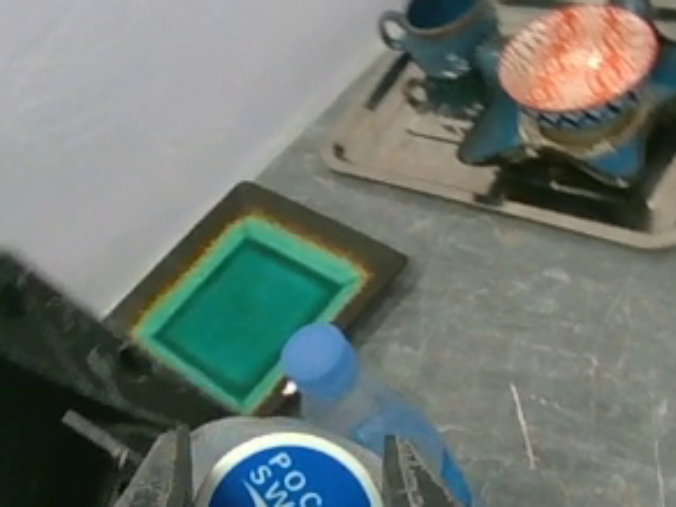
The blue cap seen at (322,364) width?
A. 3.6 cm
B. 5.6 cm
A
Find the real distance, not the image one, between the blue-tinted bottle seen at (348,401) and the metal tray seen at (399,140).
A. 43.9 cm
B. 11.2 cm
C. 86.8 cm
D. 22.2 cm
A
